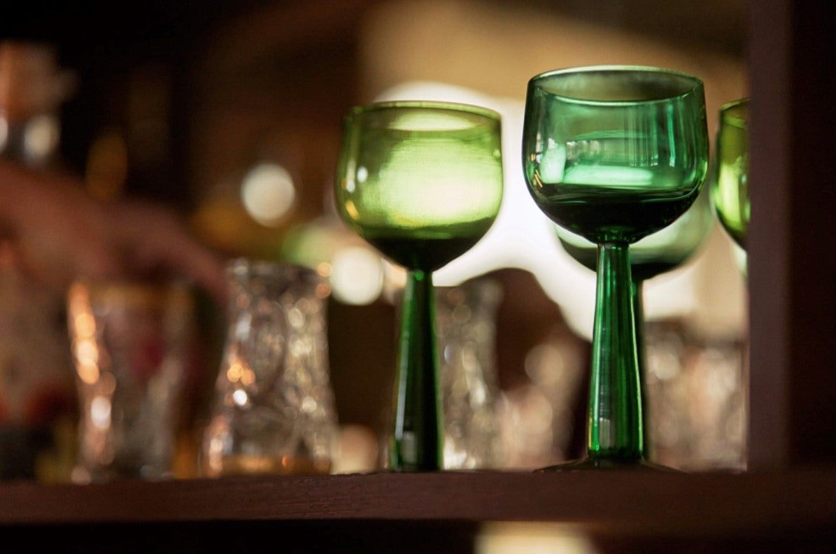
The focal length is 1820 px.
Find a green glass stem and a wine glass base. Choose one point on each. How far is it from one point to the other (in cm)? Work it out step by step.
Green glass stem: pixel (615, 363), depth: about 65.0 cm
Wine glass base: pixel (607, 464), depth: about 62.8 cm
Gap across the image: about 3.5 cm
Depth gap = 65.0 - 62.8 = 2.2 cm
Total distance = sqrt(gap across the image^2 + depth gap^2) = sqrt(3.5^2 + 2.2^2) = 4.1 cm
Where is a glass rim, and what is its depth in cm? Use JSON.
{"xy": [617, 69], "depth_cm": 66.1}
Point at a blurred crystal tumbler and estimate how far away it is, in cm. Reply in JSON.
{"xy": [273, 377], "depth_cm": 84.4}
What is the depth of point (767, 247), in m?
0.58
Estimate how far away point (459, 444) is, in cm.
87.8
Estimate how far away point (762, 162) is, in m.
0.59
